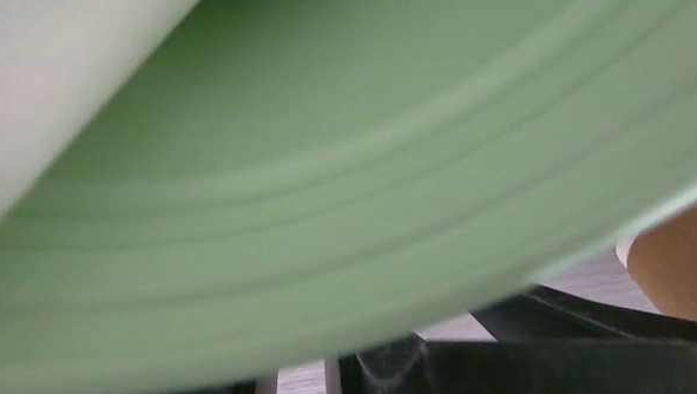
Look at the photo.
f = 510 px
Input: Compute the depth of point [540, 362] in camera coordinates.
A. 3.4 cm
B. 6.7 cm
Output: A
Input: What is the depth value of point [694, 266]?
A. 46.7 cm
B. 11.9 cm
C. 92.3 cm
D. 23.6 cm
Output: D
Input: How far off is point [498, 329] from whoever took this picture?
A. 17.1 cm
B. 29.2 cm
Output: A
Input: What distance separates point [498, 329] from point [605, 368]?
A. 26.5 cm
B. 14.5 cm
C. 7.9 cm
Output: B
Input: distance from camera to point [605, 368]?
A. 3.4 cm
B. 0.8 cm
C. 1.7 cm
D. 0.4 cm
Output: A
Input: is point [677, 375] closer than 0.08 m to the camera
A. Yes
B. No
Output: A
